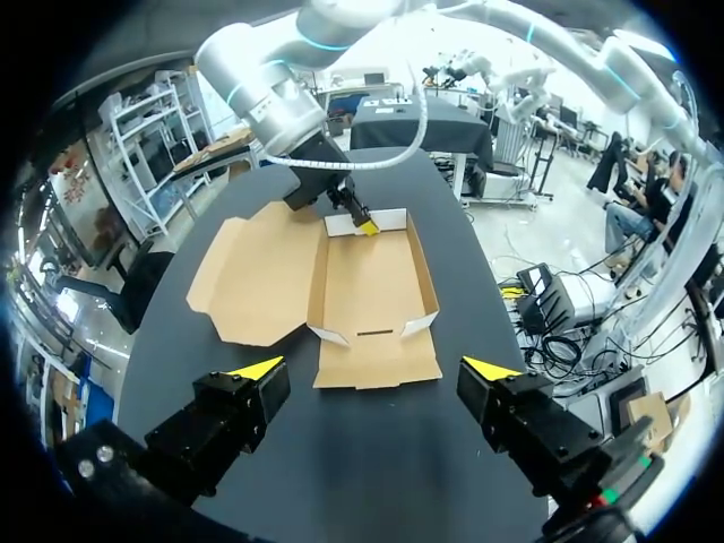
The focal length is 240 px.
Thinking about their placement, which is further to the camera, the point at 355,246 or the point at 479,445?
the point at 355,246

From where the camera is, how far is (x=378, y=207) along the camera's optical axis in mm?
471

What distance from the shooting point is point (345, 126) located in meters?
3.208

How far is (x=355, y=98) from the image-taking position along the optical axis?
120.97 inches

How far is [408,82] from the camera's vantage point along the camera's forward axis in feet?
10.023

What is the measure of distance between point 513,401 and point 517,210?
2045 mm

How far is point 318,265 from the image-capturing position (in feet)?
1.109

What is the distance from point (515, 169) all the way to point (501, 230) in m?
0.516

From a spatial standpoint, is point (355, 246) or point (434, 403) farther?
point (355, 246)

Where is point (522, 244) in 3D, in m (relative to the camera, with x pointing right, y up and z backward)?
(1.038, 0.244, -1.412)

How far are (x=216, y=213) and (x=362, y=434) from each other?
662 mm

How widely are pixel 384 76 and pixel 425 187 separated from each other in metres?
4.096

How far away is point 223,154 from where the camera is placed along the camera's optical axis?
109.1cm

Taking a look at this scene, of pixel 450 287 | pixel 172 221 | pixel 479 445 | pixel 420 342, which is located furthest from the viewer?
pixel 172 221

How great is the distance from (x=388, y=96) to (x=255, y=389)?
2.198 metres

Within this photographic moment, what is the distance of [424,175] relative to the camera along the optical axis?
55.4 cm

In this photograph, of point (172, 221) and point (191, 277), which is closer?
point (191, 277)

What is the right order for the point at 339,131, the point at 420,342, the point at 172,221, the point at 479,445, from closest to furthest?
1. the point at 479,445
2. the point at 420,342
3. the point at 172,221
4. the point at 339,131

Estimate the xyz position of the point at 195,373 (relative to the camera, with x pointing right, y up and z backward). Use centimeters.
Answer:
(-27.1, -14.4, -26.8)

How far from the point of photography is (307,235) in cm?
35.6

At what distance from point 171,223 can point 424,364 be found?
3.347 metres

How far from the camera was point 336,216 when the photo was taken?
1.278ft

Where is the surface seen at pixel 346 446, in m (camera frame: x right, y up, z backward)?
(-0.028, -0.179, -0.210)
